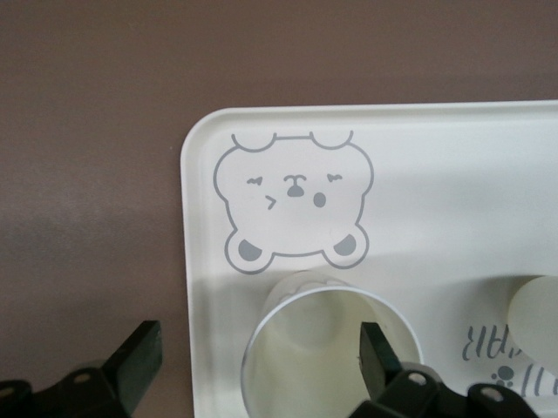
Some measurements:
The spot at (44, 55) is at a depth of 21 centimeters.
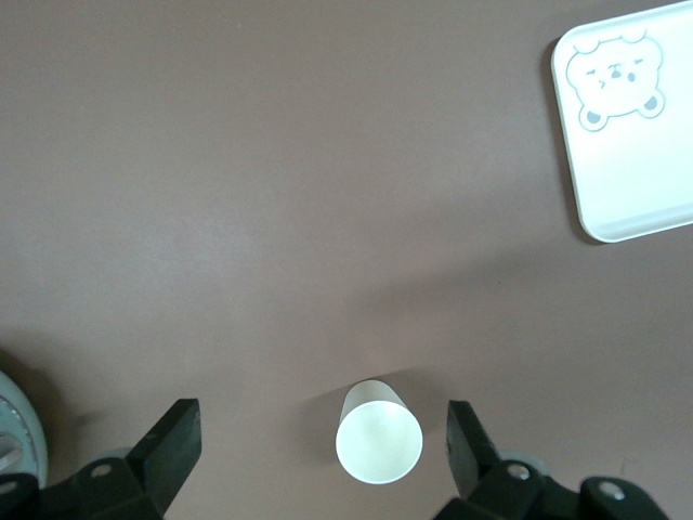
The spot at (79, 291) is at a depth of 43 centimeters.
